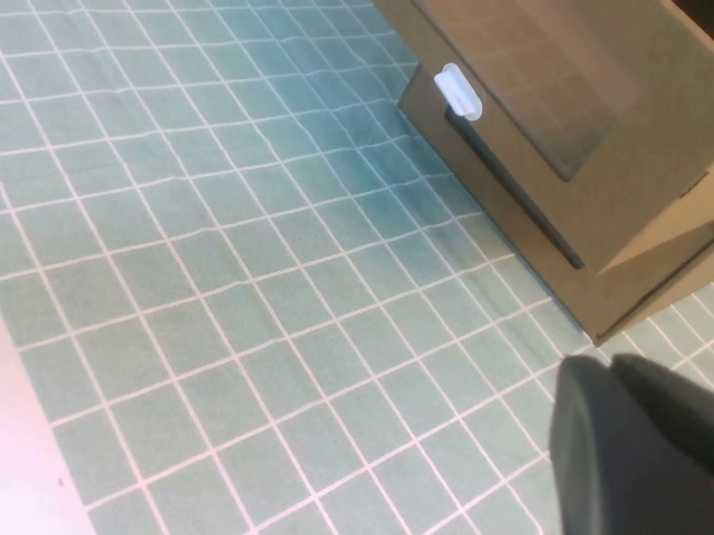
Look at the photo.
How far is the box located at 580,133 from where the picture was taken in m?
0.381 m
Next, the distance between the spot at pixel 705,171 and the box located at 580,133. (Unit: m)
0.091 m
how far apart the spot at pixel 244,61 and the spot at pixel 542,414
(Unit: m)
0.384 m
